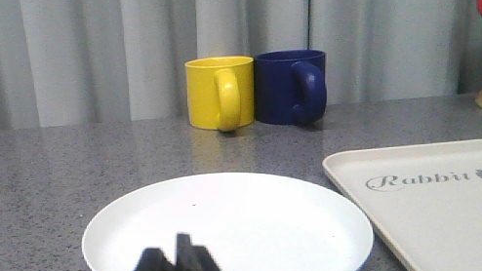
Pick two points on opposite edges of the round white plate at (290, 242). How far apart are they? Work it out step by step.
Physical span: about 18.0 cm
Edges: (92, 218), (362, 263)
Span in the image = sqrt((362 - 92)^2 + (263 - 218)^2) = 274 px
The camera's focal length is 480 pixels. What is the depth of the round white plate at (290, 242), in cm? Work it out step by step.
Depth = focal length * physical span / span in the image = 480 * 18.0 / 274 = 31.5 cm
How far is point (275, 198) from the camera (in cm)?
37.4
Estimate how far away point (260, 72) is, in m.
0.593
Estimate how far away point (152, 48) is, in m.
0.662
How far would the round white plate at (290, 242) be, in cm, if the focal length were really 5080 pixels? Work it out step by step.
Depth = focal length * physical span / span in the image = 5080 * 18.0 / 274 = 333.7 cm
